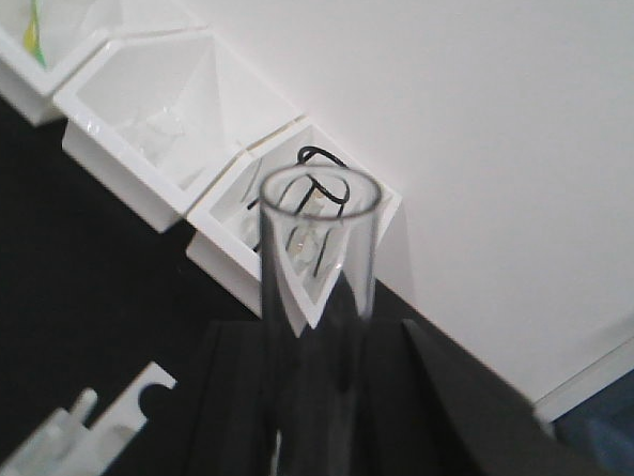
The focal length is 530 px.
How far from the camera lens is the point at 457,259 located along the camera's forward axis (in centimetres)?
66.6

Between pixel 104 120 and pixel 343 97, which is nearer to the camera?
pixel 104 120

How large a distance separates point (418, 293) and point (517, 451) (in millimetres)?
644

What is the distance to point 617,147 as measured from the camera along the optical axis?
56.0 centimetres

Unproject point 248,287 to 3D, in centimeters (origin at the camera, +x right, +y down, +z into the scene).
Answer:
(-6.5, 4.7, 50.4)

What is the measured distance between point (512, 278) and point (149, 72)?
18.95 inches

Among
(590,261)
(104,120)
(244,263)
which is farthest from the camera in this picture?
(590,261)

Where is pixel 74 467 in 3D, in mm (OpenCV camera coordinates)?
(-111, 105, 248)

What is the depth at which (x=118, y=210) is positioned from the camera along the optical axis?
0.508m

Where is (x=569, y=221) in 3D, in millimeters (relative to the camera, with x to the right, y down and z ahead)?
(284, -18, 607)

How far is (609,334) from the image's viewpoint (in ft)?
2.124

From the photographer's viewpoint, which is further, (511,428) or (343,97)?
(343,97)

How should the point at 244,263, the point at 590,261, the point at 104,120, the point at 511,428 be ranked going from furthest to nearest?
the point at 590,261 > the point at 104,120 > the point at 244,263 > the point at 511,428

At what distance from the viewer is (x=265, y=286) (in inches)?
3.79

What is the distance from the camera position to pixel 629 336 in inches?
25.26

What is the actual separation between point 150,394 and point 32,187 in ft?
0.873

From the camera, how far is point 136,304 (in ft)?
1.473

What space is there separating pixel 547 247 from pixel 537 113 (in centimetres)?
15.8

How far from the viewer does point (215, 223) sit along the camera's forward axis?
1.558ft

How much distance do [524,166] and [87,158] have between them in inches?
18.13

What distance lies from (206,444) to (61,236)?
1.388 ft

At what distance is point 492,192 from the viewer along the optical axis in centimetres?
61.8
